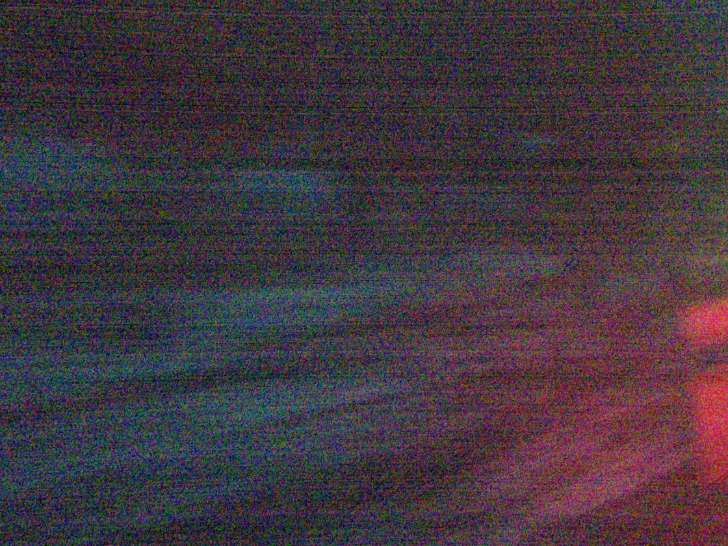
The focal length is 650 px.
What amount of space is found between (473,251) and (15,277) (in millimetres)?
2898

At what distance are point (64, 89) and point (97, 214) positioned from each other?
80 cm

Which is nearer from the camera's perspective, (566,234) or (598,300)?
(598,300)

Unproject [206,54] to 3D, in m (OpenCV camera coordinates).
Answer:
(-1.03, -1.39, 4.33)

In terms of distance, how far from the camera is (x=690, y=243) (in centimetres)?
693

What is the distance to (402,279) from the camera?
13.9 feet

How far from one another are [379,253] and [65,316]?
7.59 feet

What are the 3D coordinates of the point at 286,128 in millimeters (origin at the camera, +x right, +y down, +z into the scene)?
(-648, -1184, 5529)

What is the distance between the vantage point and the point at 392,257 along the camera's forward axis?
15.9 feet

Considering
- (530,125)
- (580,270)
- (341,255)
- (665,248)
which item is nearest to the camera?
(341,255)

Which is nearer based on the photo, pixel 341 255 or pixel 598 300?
pixel 341 255

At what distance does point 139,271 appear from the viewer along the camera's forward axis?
162 inches

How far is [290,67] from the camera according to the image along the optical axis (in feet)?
15.0

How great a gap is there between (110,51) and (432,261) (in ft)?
8.11

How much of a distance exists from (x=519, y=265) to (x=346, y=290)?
1884 mm

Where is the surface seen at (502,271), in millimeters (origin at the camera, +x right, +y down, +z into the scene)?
(1027, -8, 4702)

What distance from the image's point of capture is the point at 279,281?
159 inches

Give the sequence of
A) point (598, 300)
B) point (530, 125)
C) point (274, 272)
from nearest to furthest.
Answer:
1. point (274, 272)
2. point (598, 300)
3. point (530, 125)

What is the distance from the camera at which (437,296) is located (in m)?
4.10

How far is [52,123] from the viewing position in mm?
4080

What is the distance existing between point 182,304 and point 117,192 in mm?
1781

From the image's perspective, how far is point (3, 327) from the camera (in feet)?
9.93

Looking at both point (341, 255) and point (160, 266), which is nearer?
point (160, 266)
